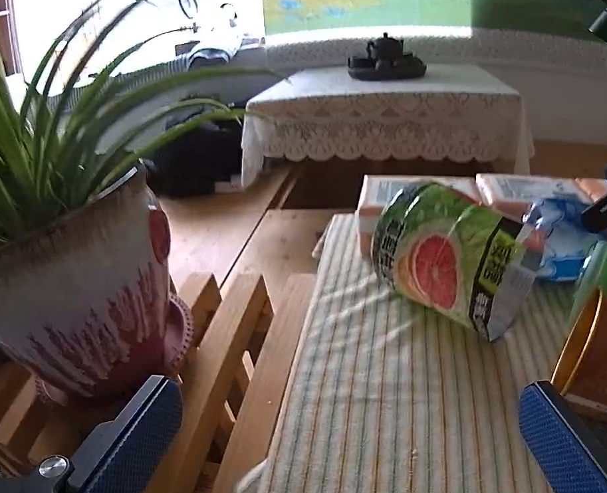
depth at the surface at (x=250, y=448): 0.225 m.
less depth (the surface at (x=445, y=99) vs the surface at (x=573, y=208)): The surface at (x=573, y=208).
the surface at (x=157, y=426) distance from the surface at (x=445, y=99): 0.990 m.
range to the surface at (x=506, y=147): 0.929 m.
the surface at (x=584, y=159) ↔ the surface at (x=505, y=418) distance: 1.554 m.
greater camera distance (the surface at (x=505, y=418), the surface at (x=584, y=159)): The surface at (x=584, y=159).
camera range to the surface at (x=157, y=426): 0.095 m.
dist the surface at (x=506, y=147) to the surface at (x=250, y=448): 0.967 m.
